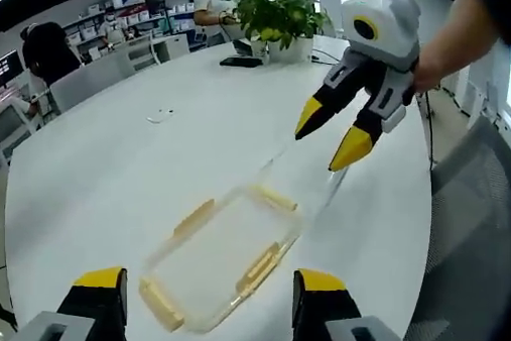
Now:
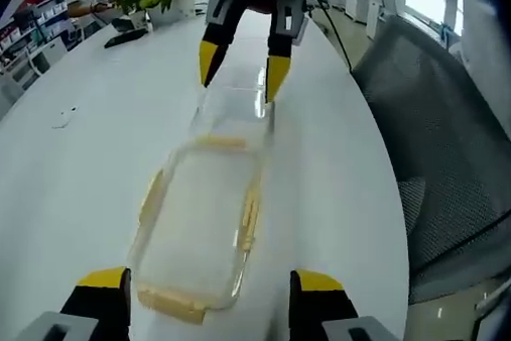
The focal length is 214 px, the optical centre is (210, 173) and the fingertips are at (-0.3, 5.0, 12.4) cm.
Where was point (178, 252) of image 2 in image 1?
[190, 270]
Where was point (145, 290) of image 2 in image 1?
[148, 282]
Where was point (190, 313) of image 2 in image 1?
[169, 318]
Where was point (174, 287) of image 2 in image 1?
[171, 293]
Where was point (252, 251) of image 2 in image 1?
[248, 300]
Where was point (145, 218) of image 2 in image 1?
[180, 231]
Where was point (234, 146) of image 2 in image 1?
[283, 206]
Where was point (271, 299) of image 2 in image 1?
out of view
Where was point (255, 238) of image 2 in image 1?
[256, 290]
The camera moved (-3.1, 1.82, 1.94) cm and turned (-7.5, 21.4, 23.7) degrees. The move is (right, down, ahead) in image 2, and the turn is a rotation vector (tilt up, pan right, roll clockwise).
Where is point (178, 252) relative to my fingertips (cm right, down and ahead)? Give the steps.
Match in image 1: (190, 270)
Lens distortion: too large to triangulate
Estimated depth ~ 19.3 cm
Right of the camera ~ -3.0 cm
Down from the camera ~ 7.5 cm
Offset = (right, down, depth) - fingertips = (-3.0, 7.5, 19.3) - (-0.3, 5.0, 12.4) = (-2.7, 2.5, 6.9) cm
Between the fingers? no
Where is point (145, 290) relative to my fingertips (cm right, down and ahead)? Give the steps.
Match in image 1: (148, 282)
Lens distortion: too large to triangulate
Estimated depth ~ 16.7 cm
Right of the camera ~ -5.9 cm
Down from the camera ~ 10.5 cm
Offset = (right, down, depth) - fingertips = (-5.9, 10.5, 16.7) - (-0.3, 5.0, 12.4) = (-5.6, 5.5, 4.3) cm
Between the fingers? no
